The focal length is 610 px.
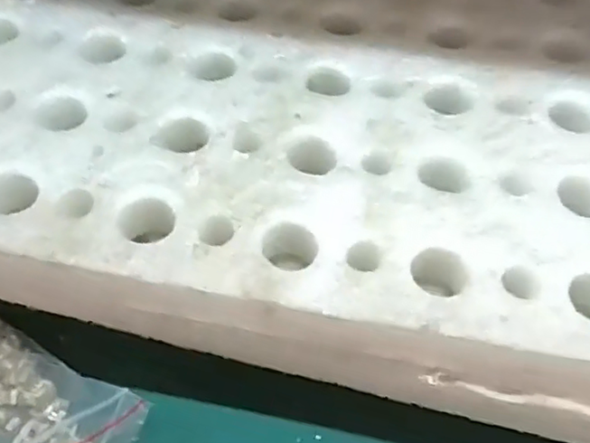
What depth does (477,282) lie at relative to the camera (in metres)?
0.28

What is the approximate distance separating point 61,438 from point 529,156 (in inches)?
11.48

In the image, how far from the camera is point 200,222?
291mm

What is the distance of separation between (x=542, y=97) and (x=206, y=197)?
0.20m

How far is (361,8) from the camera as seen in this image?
41.2 cm

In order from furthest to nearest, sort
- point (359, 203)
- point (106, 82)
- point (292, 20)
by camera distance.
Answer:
point (292, 20) → point (106, 82) → point (359, 203)

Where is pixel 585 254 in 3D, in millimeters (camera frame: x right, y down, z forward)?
(135, 15, 288)

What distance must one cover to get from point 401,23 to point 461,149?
4.69 inches

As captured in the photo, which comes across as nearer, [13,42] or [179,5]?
[13,42]

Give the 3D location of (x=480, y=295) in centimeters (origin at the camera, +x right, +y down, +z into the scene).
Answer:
(8.2, 3.2, 27.3)

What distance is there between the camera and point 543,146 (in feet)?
1.08

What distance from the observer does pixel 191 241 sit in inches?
11.14

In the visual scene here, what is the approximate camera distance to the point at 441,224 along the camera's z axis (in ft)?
0.97

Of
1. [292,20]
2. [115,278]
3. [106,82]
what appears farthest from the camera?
[292,20]

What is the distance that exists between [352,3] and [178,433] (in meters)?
0.29

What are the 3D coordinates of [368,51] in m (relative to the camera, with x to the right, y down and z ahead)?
(0.046, -0.106, 0.382)

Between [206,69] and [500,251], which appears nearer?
[500,251]

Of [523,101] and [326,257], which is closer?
[326,257]

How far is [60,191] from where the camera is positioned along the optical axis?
0.971 ft

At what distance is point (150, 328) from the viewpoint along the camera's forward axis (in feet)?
1.02

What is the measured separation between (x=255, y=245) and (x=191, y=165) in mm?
60

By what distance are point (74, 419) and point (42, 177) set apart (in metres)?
0.13

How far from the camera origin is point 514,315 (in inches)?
10.44
